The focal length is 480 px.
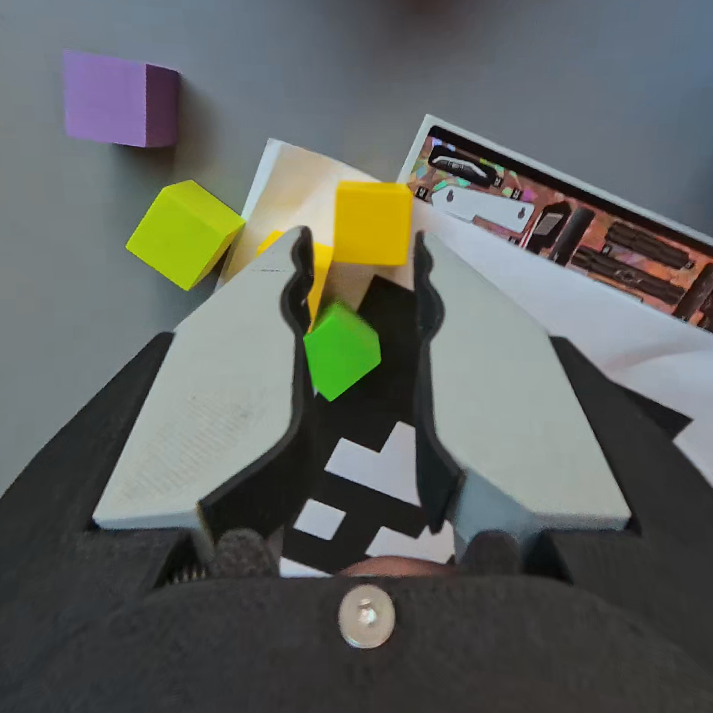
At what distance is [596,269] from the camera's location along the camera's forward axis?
18.5cm

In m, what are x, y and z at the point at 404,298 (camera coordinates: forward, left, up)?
(0.193, -0.020, 0.026)

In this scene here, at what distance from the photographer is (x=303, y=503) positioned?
243 mm

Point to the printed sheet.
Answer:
[671, 366]

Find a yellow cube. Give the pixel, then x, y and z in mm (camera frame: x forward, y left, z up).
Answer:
(371, 222), at (136, -5, 41)

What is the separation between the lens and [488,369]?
8.8cm

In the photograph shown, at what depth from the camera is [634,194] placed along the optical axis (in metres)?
0.171

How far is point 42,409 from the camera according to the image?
8.77 inches

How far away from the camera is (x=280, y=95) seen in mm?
159

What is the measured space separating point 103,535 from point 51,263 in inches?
6.49

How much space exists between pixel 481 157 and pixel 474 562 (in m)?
0.147

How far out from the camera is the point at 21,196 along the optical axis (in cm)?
17.8

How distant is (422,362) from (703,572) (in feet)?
0.158

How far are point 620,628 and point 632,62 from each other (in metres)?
0.175

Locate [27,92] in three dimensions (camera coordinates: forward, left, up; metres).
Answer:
(0.161, 0.116, 0.095)

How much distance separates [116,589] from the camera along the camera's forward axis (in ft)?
0.199
